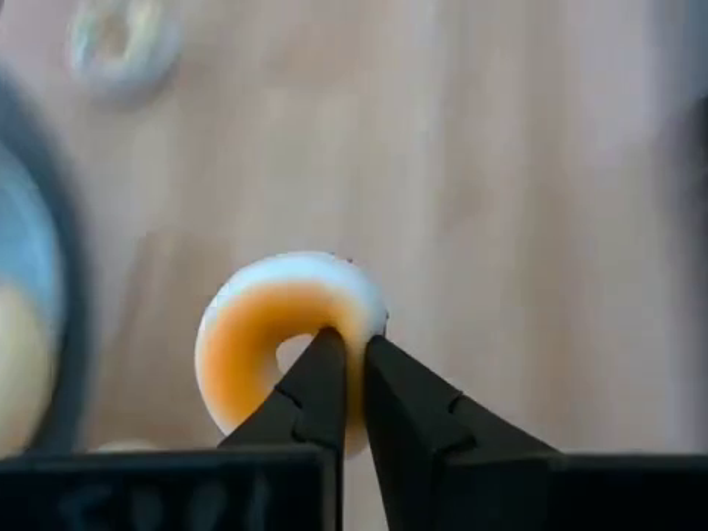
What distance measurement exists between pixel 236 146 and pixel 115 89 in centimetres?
6.5

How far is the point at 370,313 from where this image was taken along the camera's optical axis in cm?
11.0

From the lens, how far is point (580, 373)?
0.240 metres

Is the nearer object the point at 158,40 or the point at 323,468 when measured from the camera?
the point at 323,468

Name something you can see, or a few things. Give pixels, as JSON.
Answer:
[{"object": "orange-frosted donut", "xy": [278, 342]}]

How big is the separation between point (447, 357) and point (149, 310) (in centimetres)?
13.9

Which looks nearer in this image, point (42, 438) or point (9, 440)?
point (9, 440)

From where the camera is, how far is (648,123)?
0.910ft

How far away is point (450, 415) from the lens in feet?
0.228

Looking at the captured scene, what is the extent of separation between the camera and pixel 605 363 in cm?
24.3

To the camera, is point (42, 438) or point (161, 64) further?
point (161, 64)

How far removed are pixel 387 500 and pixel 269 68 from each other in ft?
0.717

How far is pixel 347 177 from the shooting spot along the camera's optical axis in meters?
0.238

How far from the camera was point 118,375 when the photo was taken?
0.198 meters

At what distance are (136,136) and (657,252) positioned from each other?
27.1cm

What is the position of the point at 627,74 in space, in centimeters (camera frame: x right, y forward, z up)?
(15.4, 28.2, 10.8)

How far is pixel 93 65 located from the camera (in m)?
0.212

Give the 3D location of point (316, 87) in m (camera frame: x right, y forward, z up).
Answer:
(-0.020, 0.245, 0.091)
